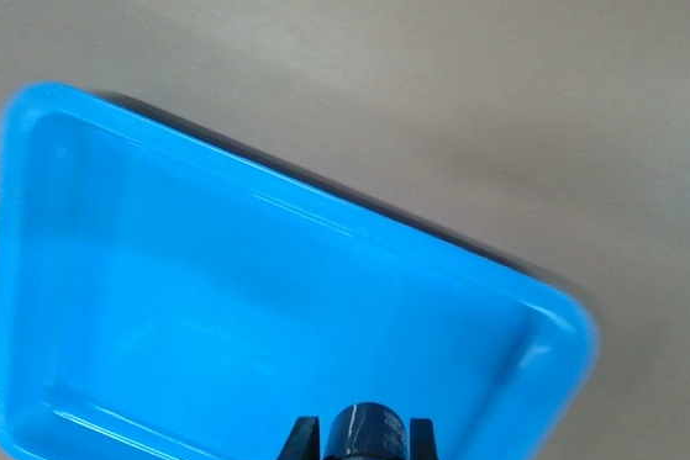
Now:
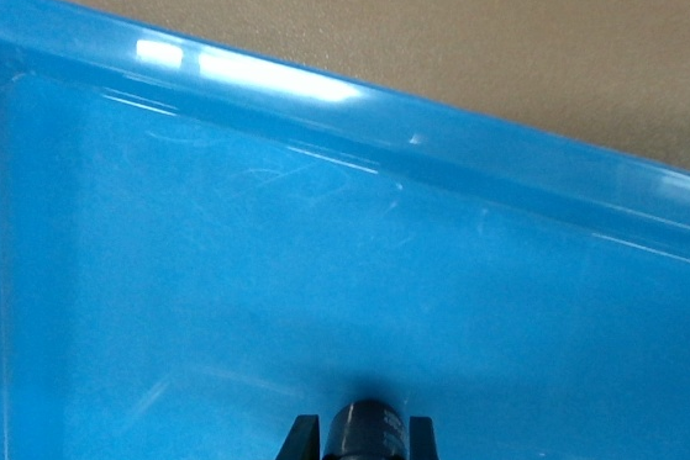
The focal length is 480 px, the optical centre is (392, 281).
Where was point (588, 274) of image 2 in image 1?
[410, 285]
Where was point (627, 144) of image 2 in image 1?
[433, 217]
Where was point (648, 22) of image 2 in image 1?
[445, 155]
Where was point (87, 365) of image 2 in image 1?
[112, 304]
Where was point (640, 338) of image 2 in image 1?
[439, 324]
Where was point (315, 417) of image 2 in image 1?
on the gripper
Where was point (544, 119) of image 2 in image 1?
[389, 197]
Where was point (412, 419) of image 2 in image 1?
on the gripper
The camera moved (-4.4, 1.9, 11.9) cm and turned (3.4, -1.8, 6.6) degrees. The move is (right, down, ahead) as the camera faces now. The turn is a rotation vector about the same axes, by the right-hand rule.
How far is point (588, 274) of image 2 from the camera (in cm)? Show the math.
Same point in image 1: (410, 285)
Lens distortion: small
Without the rotation = (410, 285) rotated by (-3.4, 1.8, -6.6) degrees = (427, 311)
Parallax in x = 427 − 588 = -161 px
Pixels from centre = 427 − 392 = 35 px
Depth = (focal length × move right − pixels from centre × move ahead) ÷ parallax = (480 × (-4.4) − 35 × 11.9) ÷ (-161) = (-2112 − 416.5) ÷ (-161) = -2528.5 ÷ (-161) = 15.7 cm
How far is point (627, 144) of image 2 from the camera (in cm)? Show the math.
Same point in image 1: (433, 217)
Lens distortion: small
Without the rotation = (433, 217) rotated by (-3.4, 1.8, -6.6) degrees = (442, 240)
Parallax in x = 442 − 627 = -185 px
Pixels from centre = 442 − 392 = 50 px
Depth = (focal length × move right − pixels from centre × move ahead) ÷ parallax = (480 × (-4.4) − 50 × 11.9) ÷ (-185) = (-2112 − 595) ÷ (-185) = -2707 ÷ (-185) = 14.6 cm
